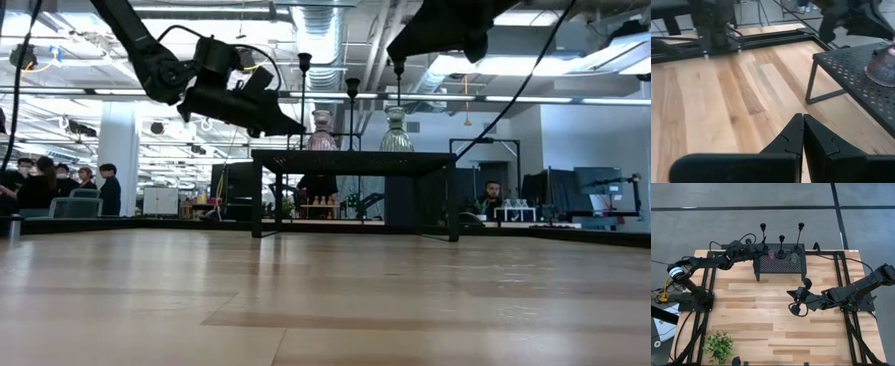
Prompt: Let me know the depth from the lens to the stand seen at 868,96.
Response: Approximately 0.245 metres.

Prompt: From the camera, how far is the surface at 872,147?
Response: The camera is 0.328 metres from the surface at 872,147.

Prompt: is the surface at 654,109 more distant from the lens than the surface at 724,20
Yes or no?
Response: No

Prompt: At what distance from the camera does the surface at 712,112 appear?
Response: Close to 0.387 metres.

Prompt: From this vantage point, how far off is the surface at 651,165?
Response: The surface at 651,165 sits about 0.300 metres away.

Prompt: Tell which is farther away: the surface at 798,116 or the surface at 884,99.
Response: The farther one is the surface at 884,99.

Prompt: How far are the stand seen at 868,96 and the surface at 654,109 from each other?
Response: Roughly 0.435 metres.

